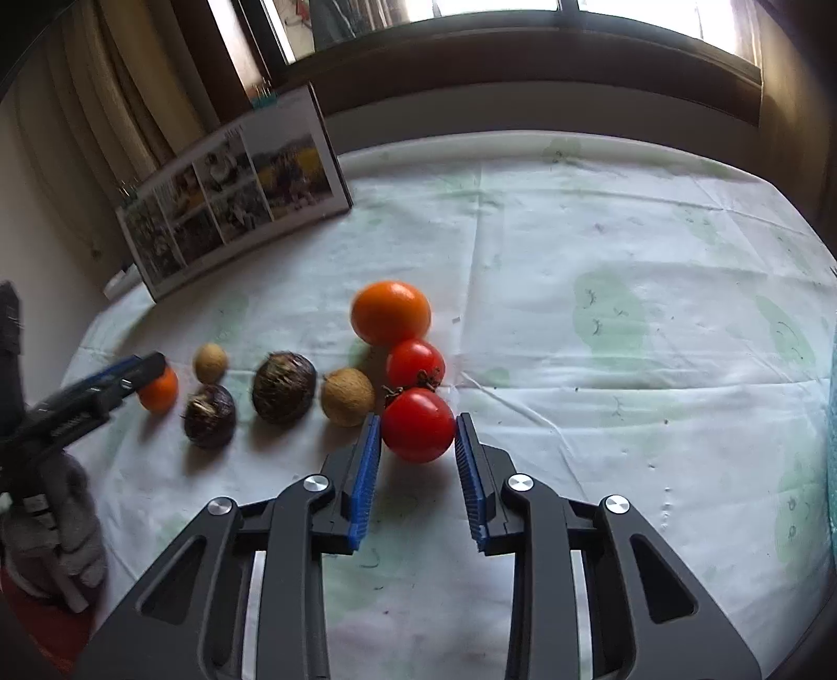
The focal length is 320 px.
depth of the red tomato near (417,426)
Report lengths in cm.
11.5

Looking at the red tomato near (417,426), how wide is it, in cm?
2.8

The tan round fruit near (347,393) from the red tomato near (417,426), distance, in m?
0.038

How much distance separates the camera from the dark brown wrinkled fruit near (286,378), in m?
0.151

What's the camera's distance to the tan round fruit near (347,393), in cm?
13.7

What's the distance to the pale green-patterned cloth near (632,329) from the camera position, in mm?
141

